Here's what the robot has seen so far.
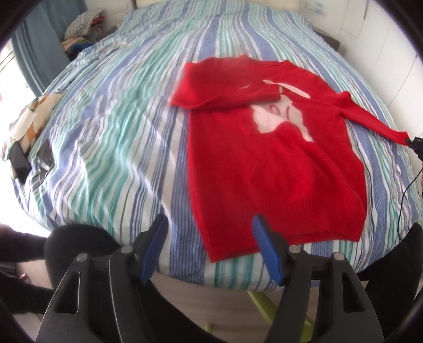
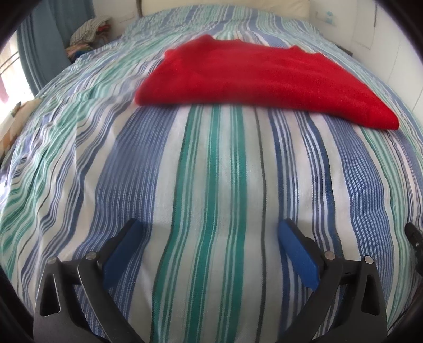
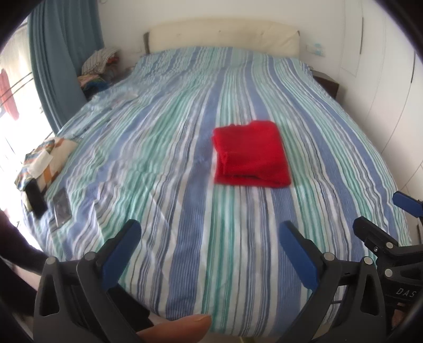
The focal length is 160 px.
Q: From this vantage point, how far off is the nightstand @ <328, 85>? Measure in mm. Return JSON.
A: {"estimate_mm": 1149}
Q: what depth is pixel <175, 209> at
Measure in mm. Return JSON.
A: {"estimate_mm": 348}
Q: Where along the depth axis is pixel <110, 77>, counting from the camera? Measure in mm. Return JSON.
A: {"estimate_mm": 1610}
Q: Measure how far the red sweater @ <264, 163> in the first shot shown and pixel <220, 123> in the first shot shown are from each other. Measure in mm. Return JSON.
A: {"estimate_mm": 102}
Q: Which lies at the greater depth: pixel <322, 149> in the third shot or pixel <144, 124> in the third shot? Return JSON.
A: {"estimate": "pixel <144, 124> in the third shot"}
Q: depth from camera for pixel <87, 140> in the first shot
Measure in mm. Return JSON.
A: {"estimate_mm": 280}
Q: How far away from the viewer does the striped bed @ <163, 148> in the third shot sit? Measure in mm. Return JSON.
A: {"estimate_mm": 487}
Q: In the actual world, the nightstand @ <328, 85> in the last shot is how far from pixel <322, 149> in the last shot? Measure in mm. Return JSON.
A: {"estimate_mm": 1378}
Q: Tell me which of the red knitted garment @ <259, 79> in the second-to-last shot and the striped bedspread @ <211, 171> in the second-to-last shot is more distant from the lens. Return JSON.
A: {"estimate": "red knitted garment"}
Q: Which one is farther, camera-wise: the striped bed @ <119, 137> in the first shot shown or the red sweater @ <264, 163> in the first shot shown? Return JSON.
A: {"estimate": "striped bed"}
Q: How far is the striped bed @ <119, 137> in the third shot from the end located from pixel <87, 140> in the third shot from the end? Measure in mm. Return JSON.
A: {"estimate_mm": 96}
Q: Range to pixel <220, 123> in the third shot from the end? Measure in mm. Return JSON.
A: {"estimate_mm": 268}
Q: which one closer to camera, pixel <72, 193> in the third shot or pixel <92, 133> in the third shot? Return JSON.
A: {"estimate": "pixel <72, 193> in the third shot"}
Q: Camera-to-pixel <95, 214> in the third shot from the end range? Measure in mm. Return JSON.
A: {"estimate_mm": 191}
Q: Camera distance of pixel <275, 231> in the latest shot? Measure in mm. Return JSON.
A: {"estimate_mm": 299}
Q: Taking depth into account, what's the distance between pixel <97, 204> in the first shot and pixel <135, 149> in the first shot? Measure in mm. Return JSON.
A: {"estimate_mm": 114}
